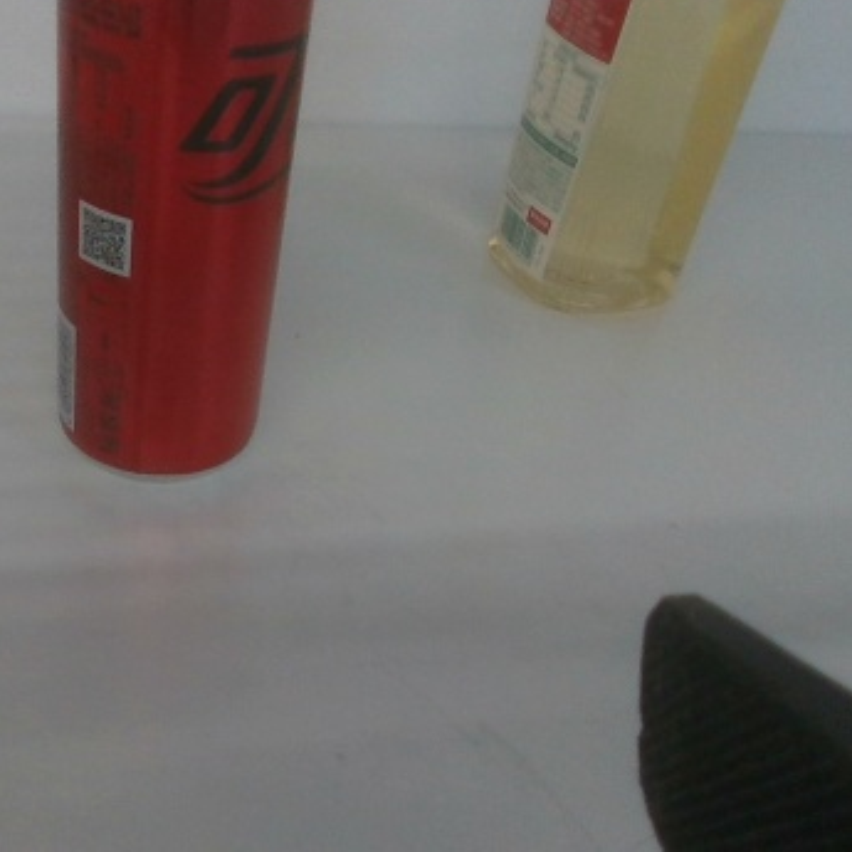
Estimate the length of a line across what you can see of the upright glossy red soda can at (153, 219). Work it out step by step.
Physical size ≈ 5.3 cm
Edges: (60, 219), (282, 219)
Apparent size = 282 − 60 = 222 px
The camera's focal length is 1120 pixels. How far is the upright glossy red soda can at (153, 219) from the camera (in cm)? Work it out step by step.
Distance from the camera = focal length × physical size ÷ apparent size = 1120 × 5.3 ÷ 222 = 26.7 cm
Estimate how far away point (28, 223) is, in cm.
43.0
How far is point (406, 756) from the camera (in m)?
0.251
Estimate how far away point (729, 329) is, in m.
0.428
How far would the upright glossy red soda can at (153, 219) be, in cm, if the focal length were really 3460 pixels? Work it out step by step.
Distance from the camera = focal length × physical size ÷ apparent size = 3460 × 5.3 ÷ 222 = 82.6 cm
